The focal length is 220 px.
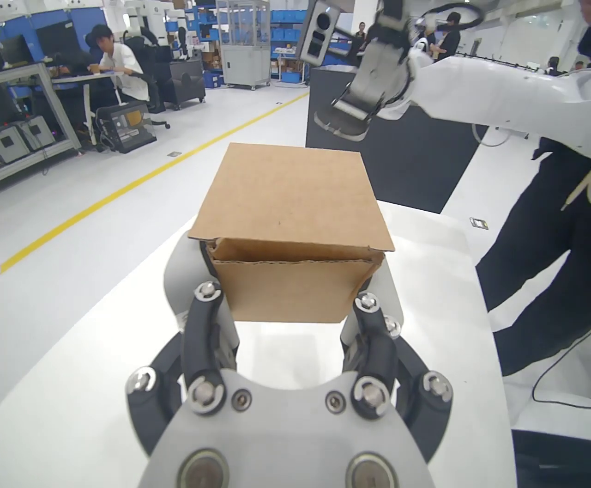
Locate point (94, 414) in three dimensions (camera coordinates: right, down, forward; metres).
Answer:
(-0.228, 0.197, 0.236)

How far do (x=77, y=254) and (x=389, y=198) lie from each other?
186.4cm

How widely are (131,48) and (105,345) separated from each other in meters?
3.674

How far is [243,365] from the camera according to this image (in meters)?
0.284

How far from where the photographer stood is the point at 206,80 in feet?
17.756

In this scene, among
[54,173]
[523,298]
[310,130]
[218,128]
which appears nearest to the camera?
[310,130]

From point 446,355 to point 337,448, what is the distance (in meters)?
0.336

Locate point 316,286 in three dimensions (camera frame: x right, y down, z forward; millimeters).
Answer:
(14, 19, 109)

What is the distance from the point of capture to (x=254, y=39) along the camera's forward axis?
5.032 meters

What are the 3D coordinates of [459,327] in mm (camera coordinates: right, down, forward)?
(261, 122, 323)

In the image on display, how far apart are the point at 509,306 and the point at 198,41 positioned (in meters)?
8.451

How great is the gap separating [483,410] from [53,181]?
3.092m

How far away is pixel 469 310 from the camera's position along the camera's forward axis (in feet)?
1.131

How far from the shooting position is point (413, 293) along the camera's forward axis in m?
0.368

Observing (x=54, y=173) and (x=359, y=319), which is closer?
(x=359, y=319)

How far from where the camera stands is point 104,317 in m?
0.325

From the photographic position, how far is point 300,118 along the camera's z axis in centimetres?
357.3

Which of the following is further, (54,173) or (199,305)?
(54,173)

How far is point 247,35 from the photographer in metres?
5.087

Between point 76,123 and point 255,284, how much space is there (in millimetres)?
3460

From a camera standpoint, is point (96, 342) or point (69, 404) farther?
point (96, 342)

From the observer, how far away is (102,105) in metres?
2.307

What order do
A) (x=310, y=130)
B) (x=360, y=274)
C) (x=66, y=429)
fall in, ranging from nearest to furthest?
(x=360, y=274), (x=66, y=429), (x=310, y=130)
